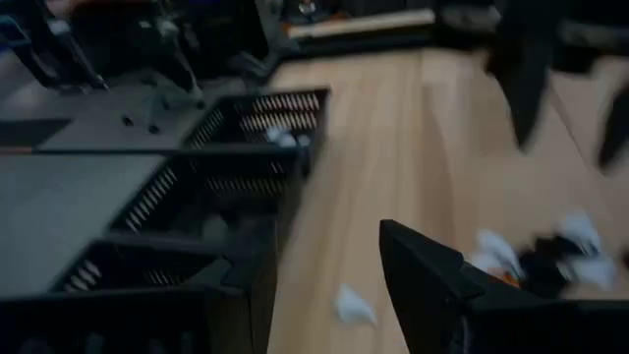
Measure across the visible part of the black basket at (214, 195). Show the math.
True size ≈ 15.3 cm
Edges: (130, 201), (299, 198)
Size in the image = √((299 − 130)² + (201 − 198)²) = 169 px
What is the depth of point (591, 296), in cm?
19.8
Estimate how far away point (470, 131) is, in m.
0.336
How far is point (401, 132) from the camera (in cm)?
35.9
